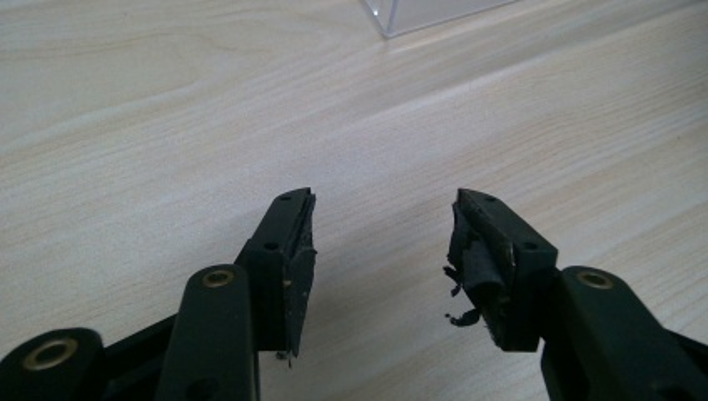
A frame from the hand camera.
The camera's distance to point column 304, row 55 is greater than its distance to point column 548, row 368 by 9.0 cm.
The camera's distance to point column 591, row 147 is greater than its distance to point column 196, row 191 by 2.6 cm.
The picture puts point column 525, row 106 at a depth of 16.6 cm.
The estimated depth of point column 491, row 137 from the camera is 15.7 cm.
Looking through the camera, point column 571, row 146 is about 16.0 cm away.
The vector from point column 196, row 191 to point column 304, row 55 has a length of 7.7 cm.
